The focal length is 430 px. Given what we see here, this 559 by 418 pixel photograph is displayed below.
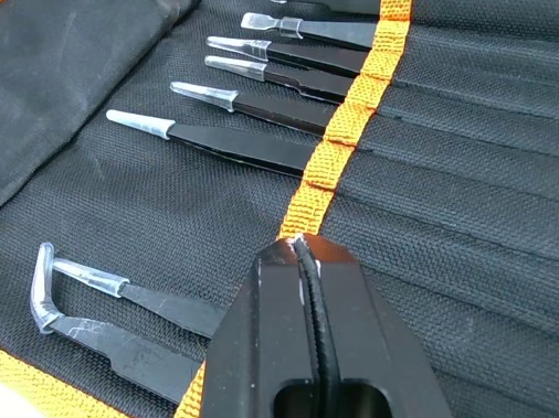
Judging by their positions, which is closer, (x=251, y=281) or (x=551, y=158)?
(x=251, y=281)

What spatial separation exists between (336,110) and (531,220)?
0.191ft

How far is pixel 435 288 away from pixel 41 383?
0.09m

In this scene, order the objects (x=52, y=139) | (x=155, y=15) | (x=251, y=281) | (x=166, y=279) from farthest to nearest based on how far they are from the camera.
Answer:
1. (x=155, y=15)
2. (x=52, y=139)
3. (x=166, y=279)
4. (x=251, y=281)

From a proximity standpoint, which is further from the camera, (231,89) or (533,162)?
(231,89)

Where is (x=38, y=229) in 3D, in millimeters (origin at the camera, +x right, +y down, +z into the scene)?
(-68, 6, 118)

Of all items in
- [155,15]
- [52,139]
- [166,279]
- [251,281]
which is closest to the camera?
[251,281]

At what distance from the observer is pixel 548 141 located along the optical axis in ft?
0.38

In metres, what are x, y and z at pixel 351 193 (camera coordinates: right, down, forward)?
(0.018, -0.004, 0.111)

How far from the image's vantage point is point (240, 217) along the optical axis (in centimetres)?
11.3

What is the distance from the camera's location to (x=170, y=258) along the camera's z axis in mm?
108

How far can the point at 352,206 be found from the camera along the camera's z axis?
10.9cm

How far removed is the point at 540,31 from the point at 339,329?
0.12 metres

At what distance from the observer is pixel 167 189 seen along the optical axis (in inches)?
4.80

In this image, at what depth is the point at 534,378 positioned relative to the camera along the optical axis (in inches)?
3.28

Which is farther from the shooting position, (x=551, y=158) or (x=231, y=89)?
(x=231, y=89)

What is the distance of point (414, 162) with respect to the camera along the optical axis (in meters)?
0.12

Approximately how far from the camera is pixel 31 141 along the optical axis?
133 millimetres

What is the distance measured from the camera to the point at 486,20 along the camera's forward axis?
133mm

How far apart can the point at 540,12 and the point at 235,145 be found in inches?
3.72

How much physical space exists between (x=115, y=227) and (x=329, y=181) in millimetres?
59

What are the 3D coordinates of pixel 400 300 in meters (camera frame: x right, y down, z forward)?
(0.026, 0.020, 0.095)

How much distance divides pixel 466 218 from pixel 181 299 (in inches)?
2.72
